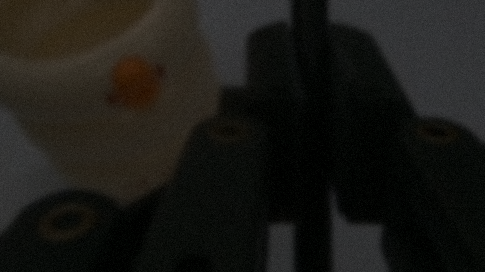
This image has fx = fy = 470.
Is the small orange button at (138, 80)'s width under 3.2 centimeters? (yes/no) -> yes
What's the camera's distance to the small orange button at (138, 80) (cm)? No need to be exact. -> 19 centimeters or so.
